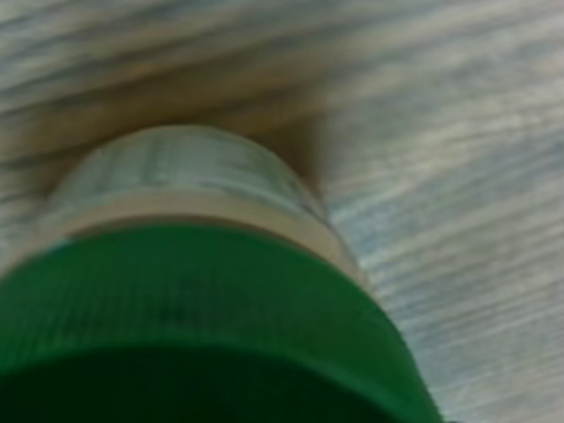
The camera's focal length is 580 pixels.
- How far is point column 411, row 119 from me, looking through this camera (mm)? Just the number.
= 129
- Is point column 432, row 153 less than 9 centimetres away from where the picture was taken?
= no
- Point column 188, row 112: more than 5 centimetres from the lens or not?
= yes
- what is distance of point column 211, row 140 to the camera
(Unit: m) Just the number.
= 0.116
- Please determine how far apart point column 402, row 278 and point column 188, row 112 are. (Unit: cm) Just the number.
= 6.4
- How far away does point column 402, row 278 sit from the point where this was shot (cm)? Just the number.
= 14.2
